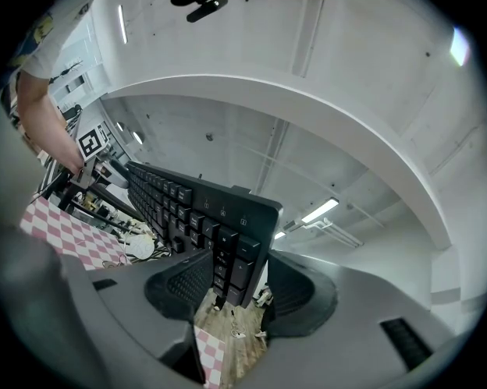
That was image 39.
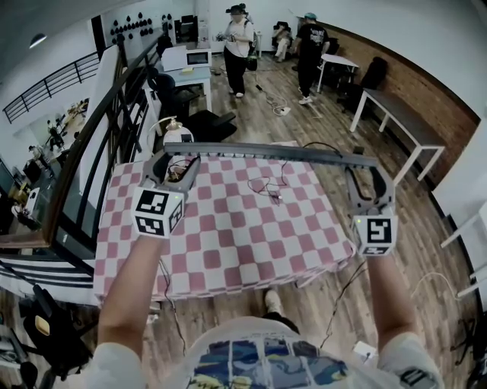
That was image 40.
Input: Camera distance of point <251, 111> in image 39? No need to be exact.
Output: 2.3 m
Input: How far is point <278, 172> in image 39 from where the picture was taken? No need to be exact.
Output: 3.0 m
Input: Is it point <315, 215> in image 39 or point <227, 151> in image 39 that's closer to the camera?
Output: Point <315, 215> in image 39
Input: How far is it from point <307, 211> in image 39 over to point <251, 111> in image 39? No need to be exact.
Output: 3.2 m
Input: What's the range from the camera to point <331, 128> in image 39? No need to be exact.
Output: 0.6 m
